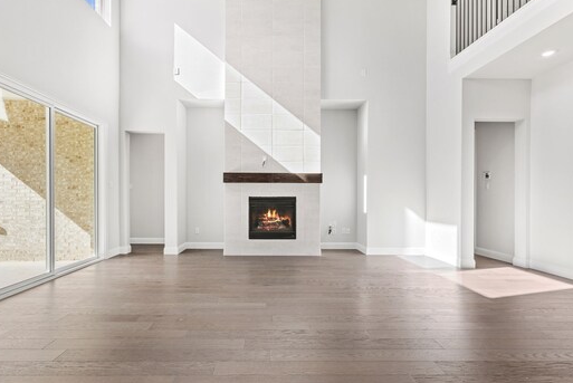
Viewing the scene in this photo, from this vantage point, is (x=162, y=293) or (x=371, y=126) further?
(x=371, y=126)

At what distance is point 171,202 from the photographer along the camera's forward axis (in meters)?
6.84

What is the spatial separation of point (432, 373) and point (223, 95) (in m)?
5.71

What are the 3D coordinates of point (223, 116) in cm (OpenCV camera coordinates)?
(-118, -142, 746)

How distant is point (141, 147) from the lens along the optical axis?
788 cm

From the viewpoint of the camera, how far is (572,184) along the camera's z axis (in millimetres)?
4880

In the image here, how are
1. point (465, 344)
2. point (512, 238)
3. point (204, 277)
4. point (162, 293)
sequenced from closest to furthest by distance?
point (465, 344) < point (162, 293) < point (204, 277) < point (512, 238)

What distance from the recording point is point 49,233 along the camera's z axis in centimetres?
479

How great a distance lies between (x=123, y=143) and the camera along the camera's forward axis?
6.84 metres

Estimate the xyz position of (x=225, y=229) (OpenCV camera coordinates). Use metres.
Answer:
(-1.06, 0.65, 6.77)

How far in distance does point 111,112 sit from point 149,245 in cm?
272

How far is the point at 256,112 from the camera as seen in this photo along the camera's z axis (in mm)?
6728

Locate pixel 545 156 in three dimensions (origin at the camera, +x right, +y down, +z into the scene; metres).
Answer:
(3.53, -0.47, 5.32)

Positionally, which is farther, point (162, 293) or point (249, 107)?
point (249, 107)

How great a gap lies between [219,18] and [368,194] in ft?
13.2

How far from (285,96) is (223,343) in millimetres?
4870

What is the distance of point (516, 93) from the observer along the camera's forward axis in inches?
221

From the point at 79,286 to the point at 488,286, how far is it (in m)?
4.58

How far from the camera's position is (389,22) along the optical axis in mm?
6868

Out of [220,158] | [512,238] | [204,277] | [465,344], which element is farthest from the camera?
[220,158]

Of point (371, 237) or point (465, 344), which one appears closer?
point (465, 344)

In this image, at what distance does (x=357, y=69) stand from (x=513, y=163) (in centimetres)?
293

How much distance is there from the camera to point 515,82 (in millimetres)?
5618
